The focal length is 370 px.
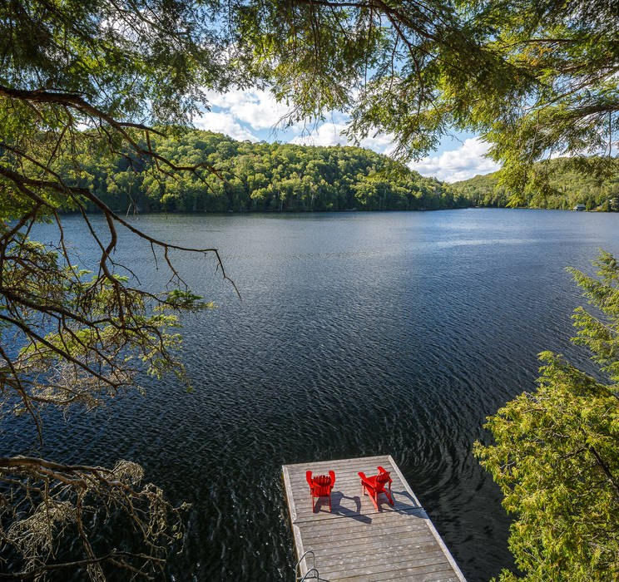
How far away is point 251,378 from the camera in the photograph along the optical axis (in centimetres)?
1502

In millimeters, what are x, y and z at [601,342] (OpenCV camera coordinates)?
(6942, 1218, 8742)

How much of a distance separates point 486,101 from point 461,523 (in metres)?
9.47

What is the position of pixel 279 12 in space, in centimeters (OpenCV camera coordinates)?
(-32, -289, 382)

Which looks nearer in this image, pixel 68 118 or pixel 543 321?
pixel 68 118

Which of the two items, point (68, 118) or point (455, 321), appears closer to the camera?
point (68, 118)

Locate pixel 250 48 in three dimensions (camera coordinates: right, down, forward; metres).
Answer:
(-0.68, -2.81, 4.25)

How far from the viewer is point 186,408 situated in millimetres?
13195

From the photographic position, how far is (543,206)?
6.15 meters

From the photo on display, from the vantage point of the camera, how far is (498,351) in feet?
57.7

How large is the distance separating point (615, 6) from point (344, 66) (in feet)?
8.96

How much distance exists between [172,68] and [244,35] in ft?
2.91

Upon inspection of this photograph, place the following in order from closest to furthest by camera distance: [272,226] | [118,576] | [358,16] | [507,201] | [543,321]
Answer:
[358,16] → [507,201] → [118,576] → [543,321] → [272,226]

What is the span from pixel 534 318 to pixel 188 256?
28.0 metres

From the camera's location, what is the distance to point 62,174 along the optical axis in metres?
8.44

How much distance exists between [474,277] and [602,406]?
2780 cm

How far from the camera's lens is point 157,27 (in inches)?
149

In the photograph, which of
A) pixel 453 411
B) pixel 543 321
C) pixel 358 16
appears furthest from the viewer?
pixel 543 321

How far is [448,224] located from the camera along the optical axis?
71.4m

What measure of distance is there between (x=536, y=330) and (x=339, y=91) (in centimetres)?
1990

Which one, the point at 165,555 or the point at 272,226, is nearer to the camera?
the point at 165,555

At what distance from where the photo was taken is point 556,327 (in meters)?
20.2

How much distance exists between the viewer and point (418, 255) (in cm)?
3897
